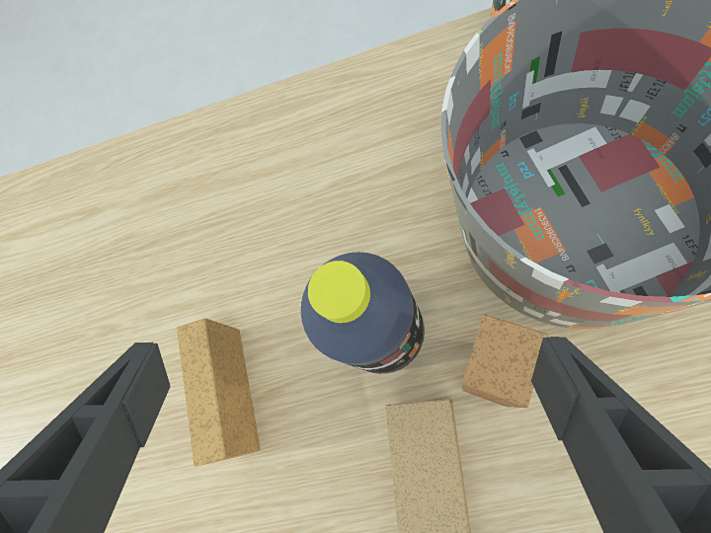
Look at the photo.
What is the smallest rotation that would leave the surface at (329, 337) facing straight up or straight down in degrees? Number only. 53
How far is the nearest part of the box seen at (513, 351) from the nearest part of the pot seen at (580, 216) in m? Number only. 0.021
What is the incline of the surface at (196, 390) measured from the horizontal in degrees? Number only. 0
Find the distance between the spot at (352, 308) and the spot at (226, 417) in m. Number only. 0.153
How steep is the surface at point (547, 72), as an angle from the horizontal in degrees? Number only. 86
